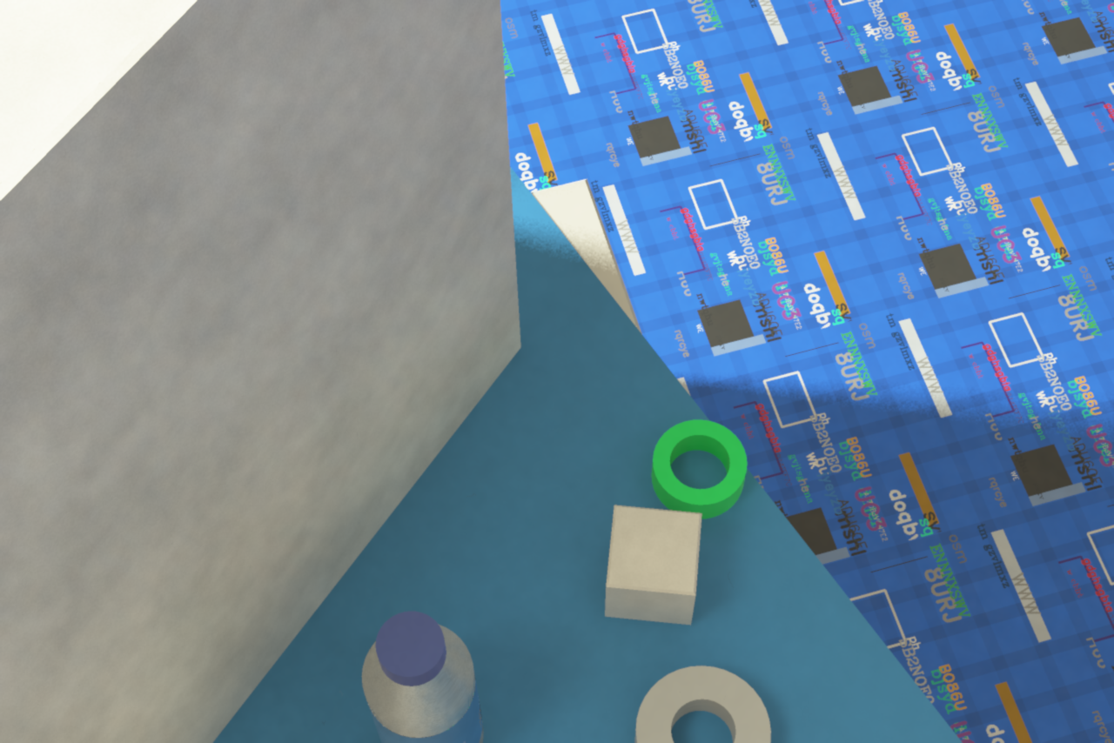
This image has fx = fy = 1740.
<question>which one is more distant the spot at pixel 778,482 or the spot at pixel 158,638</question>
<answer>the spot at pixel 778,482</answer>
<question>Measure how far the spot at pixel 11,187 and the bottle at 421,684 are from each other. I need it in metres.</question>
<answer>0.338 m</answer>
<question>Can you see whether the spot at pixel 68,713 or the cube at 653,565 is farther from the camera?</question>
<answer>the cube at 653,565</answer>
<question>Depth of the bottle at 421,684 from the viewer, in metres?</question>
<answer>0.762 m</answer>
